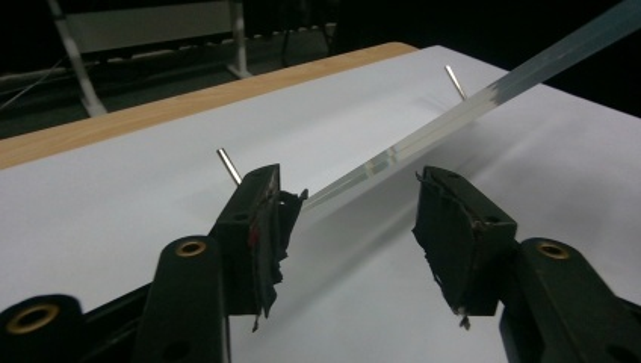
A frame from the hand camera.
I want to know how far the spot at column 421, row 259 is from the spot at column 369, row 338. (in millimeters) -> 74
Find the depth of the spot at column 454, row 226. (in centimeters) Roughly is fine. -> 8
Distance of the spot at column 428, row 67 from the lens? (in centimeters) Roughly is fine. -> 54
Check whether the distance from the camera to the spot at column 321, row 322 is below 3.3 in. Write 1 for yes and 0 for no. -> 0
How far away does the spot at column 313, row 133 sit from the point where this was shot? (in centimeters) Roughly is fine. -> 36
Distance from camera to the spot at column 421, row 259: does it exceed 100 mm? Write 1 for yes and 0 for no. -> 1
